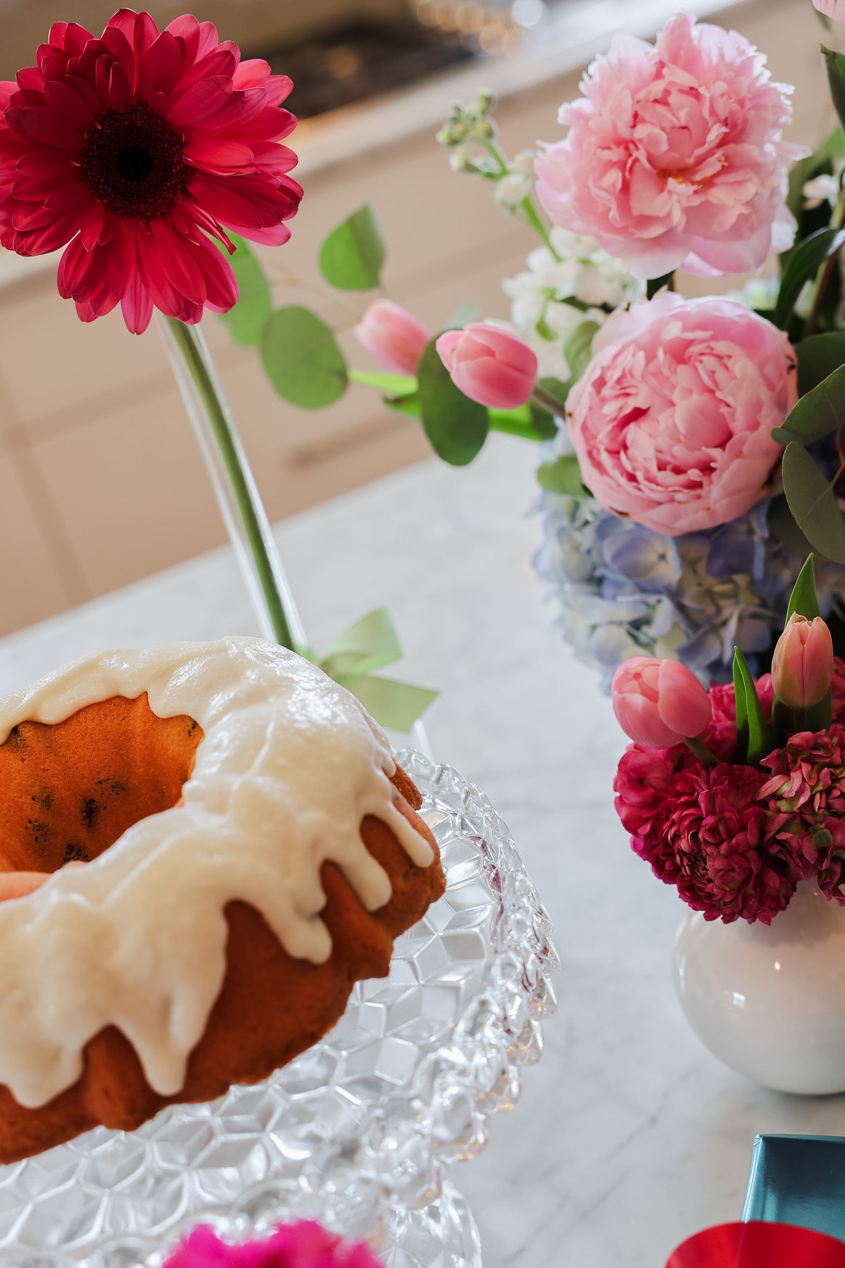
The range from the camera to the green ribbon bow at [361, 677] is 33.1 inches.
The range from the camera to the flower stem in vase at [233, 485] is 30.1 inches.
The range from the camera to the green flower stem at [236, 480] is 29.9 inches.
